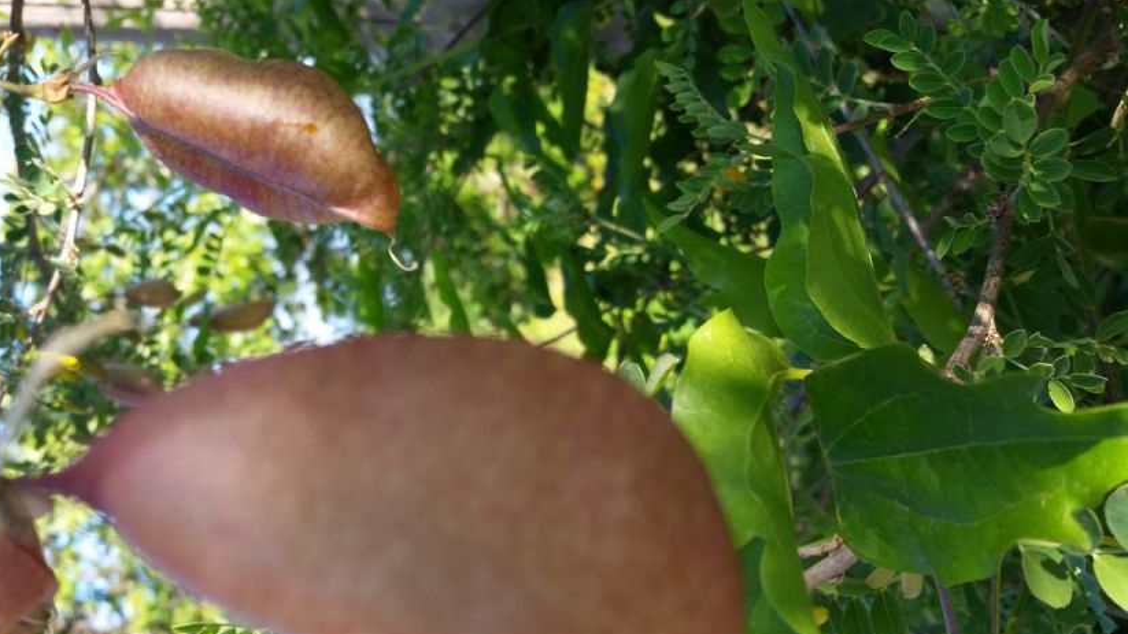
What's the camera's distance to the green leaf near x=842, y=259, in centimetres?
Measured from the camera, the green leaf near x=842, y=259 is 30.0cm away.
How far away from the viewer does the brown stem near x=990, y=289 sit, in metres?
The distance between the lens and the brown stem near x=990, y=289 is 0.337m.
